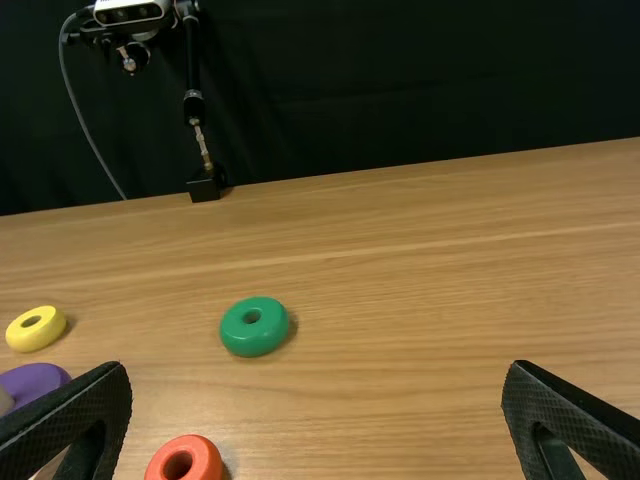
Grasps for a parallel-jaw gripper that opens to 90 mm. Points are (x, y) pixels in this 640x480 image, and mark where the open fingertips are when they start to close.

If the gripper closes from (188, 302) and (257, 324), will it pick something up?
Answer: No

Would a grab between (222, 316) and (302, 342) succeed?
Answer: Yes

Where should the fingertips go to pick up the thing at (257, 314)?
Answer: [[210, 347], [300, 316]]

